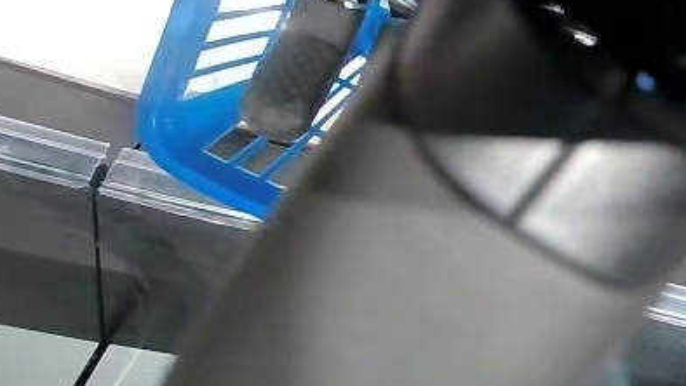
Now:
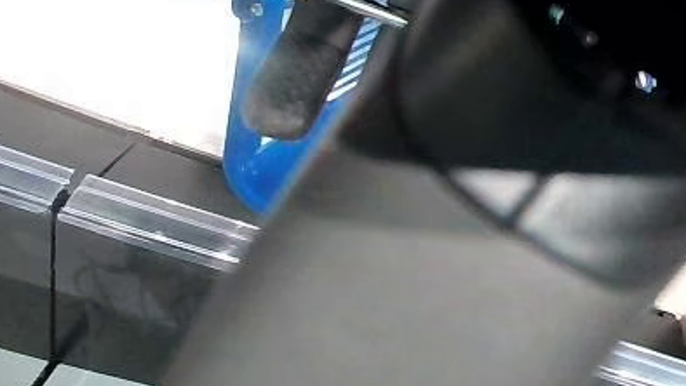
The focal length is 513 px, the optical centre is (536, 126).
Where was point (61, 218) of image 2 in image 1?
[102, 192]
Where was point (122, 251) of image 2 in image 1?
[167, 222]
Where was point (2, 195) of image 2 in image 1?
[37, 172]
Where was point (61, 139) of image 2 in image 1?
[91, 117]
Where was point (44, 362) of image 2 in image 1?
[94, 344]
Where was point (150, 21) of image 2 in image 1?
out of view
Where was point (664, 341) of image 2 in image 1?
out of view
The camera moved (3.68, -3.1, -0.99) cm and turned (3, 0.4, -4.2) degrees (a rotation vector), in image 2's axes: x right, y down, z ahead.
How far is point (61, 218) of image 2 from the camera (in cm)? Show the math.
Same point in image 1: (102, 192)
Lens distortion: too large to triangulate
Depth ≈ 48.9 cm
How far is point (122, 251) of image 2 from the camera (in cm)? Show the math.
Same point in image 1: (167, 222)
Lens distortion: small
Corrected for the turn = (167, 222) rotated by (-3, -0.4, 4.2) degrees = (151, 223)
Parallax in x = 151 - 122 = 29 px
Pixels from centre = 151 - 536 = -385 px
Depth = (focal length × move right - pixels from centre × move ahead) / parallax = (513 × 3.68 - (-385) × (-0.99)) / 29 = (1887.84 - 381.15) / 29 = 1506.69 / 29 = 52.0 cm
